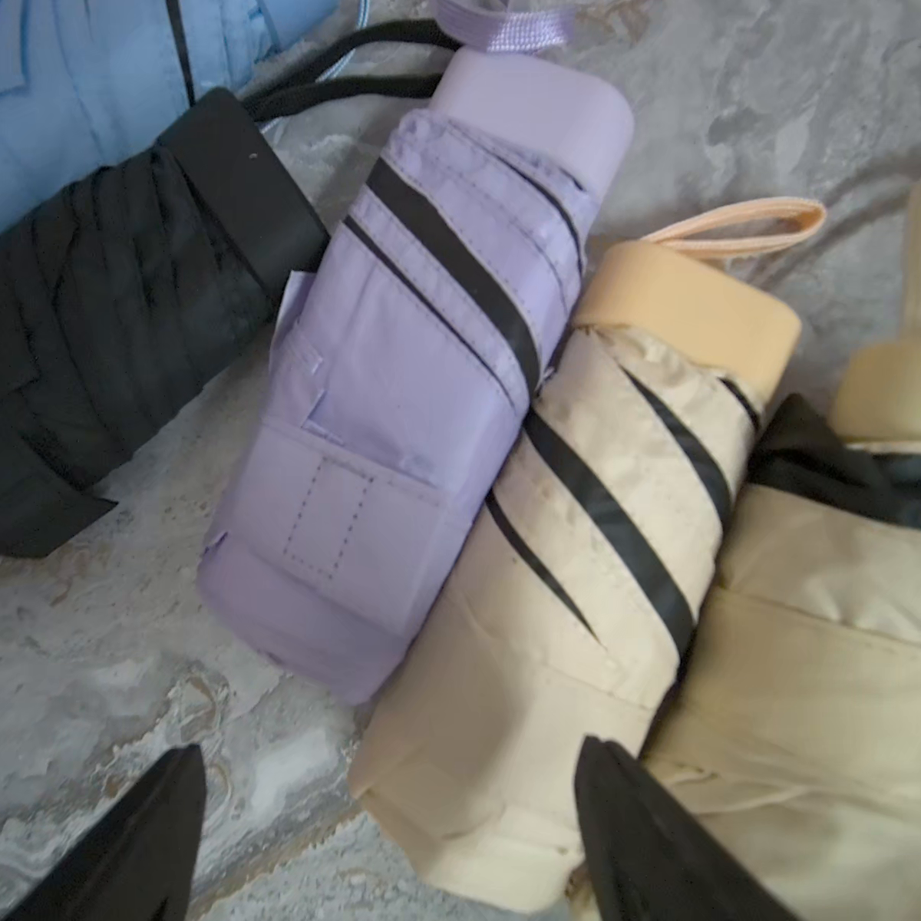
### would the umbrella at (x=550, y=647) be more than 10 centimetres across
No.

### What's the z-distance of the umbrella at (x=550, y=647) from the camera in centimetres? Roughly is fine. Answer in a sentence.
The umbrella at (x=550, y=647) lies at roughly 11 centimetres from the camera.

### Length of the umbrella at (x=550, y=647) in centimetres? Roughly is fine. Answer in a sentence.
Judging from the image, the umbrella at (x=550, y=647) is about 19 centimetres long.

